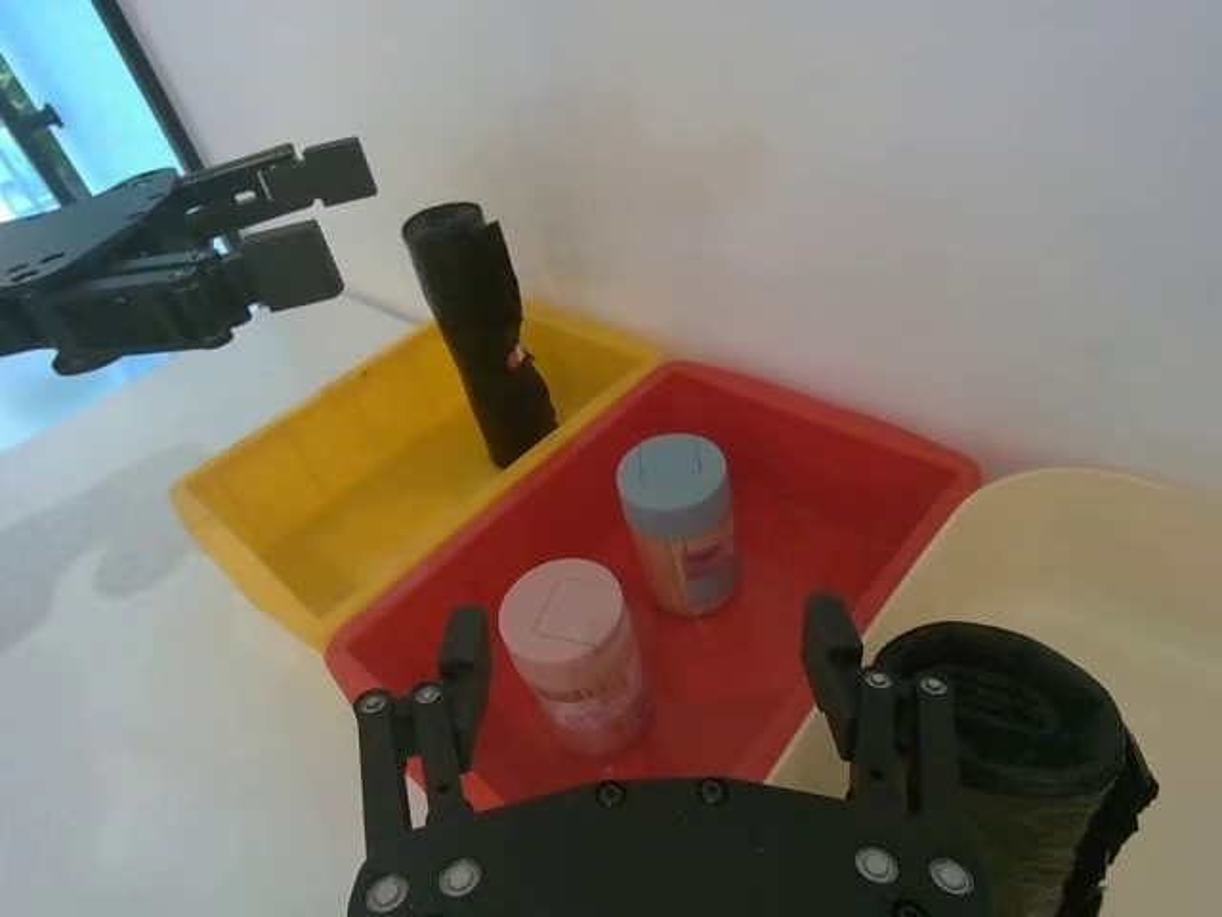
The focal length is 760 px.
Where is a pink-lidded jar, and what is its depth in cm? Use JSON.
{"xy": [566, 619], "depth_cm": 28.7}
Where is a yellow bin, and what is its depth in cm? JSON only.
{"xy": [319, 507], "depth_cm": 48.7}
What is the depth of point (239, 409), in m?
0.608
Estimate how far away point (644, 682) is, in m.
0.322
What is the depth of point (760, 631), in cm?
36.2
